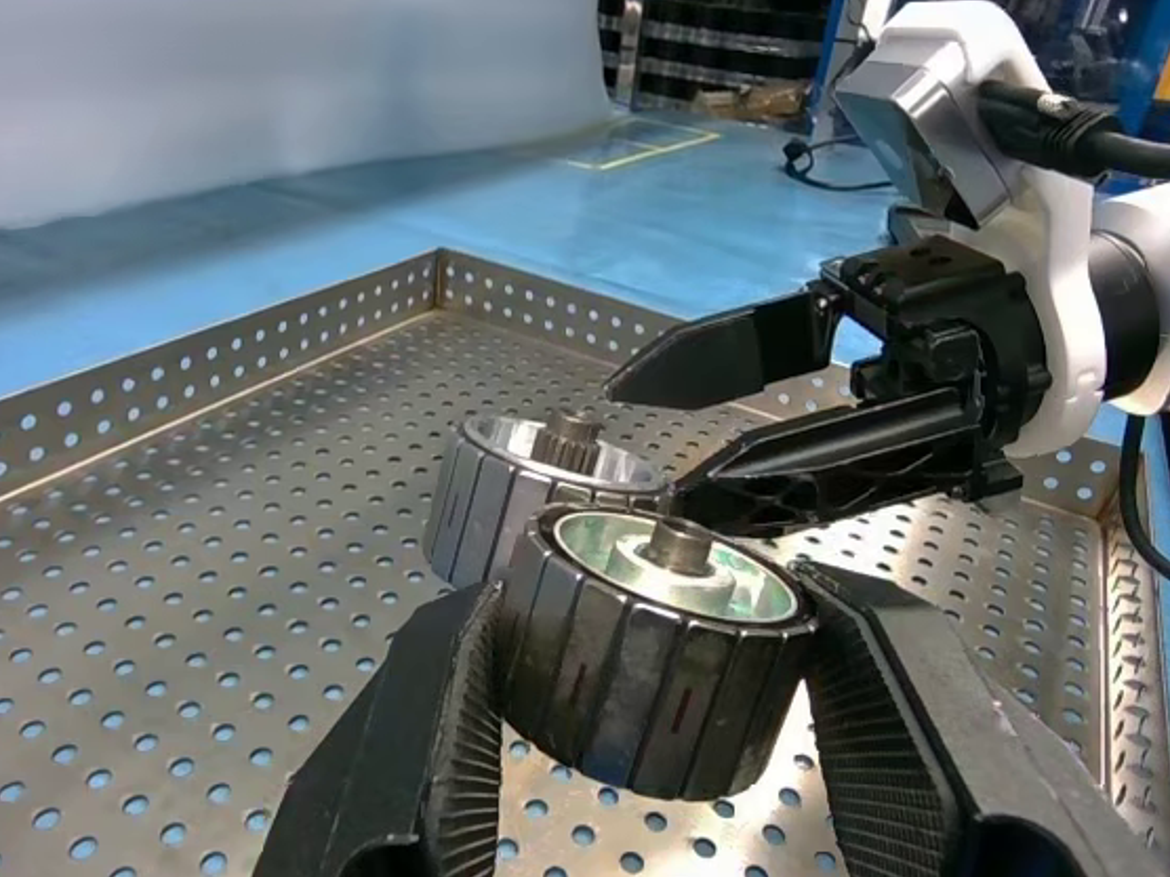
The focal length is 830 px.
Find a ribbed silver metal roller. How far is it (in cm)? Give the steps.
Position in the image: (653, 644)
Opposite edges: (503, 609), (791, 695)
Span in the image = √((791 − 503)² + (695 − 609)²) = 301 px
Actual span ≈ 3.2 cm
Distance from the camera = focal length × actual span ÷ span in the image = 830 × 3.2 ÷ 301 = 8.8 cm
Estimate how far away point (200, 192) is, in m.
0.731
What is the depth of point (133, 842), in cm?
20.7
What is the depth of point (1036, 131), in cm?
16.2
